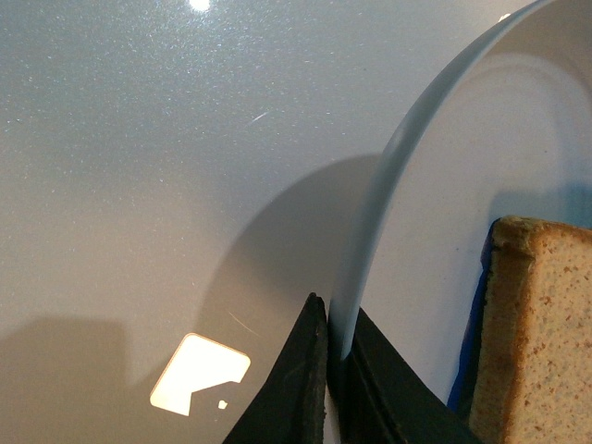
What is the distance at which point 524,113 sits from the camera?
0.447 feet

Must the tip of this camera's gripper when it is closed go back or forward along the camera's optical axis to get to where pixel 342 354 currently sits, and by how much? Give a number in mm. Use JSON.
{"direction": "back", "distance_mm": 23}

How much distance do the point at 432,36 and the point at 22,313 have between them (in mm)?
275

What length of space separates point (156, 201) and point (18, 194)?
55 mm

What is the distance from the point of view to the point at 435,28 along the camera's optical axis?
0.240m

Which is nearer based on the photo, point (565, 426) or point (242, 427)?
point (242, 427)

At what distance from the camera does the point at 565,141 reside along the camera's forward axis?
15.2 cm

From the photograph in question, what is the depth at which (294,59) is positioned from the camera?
7.84 inches

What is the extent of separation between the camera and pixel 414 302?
122 millimetres

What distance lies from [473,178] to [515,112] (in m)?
0.031

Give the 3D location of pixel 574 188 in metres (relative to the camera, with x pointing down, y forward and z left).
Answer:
(-0.017, 0.159, -0.122)

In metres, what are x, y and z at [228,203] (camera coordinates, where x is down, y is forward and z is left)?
(-0.012, 0.188, 0.034)

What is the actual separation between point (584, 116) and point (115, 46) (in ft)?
0.670

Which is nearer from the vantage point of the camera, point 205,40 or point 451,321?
point 451,321

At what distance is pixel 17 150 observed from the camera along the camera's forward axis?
15.3 centimetres

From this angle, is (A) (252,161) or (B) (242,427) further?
(A) (252,161)

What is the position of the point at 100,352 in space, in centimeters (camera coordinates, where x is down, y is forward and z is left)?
(5.9, 17.1, 9.1)

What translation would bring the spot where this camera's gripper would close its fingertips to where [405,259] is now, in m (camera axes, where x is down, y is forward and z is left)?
(-0.011, 0.015, -0.026)

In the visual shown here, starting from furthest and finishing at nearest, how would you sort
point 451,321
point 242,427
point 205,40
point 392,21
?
point 392,21 > point 205,40 > point 451,321 > point 242,427

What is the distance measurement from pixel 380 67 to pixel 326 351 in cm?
19.5

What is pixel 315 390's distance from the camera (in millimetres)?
68

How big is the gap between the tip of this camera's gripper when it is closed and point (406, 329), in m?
0.037

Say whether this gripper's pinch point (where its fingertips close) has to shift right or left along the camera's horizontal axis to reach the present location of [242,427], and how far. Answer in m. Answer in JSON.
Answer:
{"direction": "left", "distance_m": 0.018}

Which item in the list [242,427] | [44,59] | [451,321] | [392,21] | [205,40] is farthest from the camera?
[392,21]

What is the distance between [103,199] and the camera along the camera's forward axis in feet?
0.547

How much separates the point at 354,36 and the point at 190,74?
3.92 inches

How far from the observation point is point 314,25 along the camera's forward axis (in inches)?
7.99
